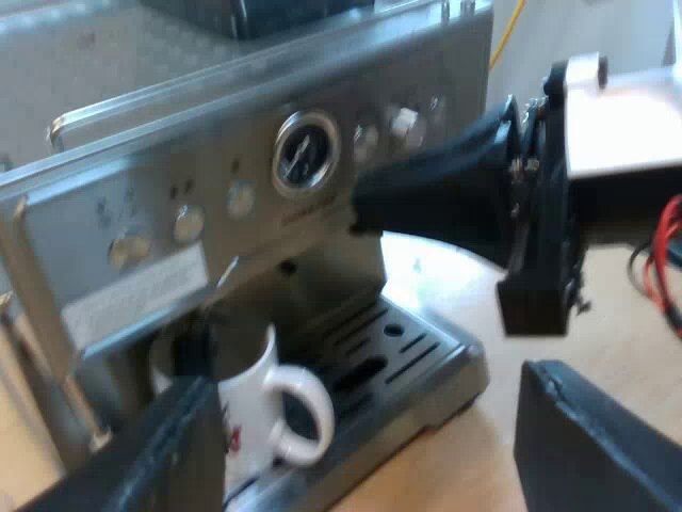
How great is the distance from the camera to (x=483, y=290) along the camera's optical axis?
692mm

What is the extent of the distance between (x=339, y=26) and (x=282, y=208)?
4.50 inches

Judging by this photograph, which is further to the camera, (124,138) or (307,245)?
(307,245)

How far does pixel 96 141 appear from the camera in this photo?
0.877 feet

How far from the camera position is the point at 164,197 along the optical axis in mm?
292

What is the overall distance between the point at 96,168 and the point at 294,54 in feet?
0.411

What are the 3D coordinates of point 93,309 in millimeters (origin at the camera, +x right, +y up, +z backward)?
(-115, -17, -292)

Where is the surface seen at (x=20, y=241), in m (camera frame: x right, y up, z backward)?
(-0.130, 0.012, -0.257)

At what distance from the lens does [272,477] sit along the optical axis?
447mm

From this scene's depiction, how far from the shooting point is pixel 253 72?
1.050 feet

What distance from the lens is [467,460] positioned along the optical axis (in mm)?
521

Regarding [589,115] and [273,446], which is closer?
[589,115]

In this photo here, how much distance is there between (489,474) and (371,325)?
0.507 feet

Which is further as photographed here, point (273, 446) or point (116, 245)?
point (273, 446)

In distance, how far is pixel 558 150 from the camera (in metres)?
0.224

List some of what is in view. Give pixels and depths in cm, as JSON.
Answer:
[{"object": "espresso machine", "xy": [161, 181], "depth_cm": 28.8}, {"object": "mug", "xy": [250, 411], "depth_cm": 41.3}]

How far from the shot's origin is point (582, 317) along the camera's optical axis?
2.139 ft

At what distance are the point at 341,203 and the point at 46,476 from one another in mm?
347
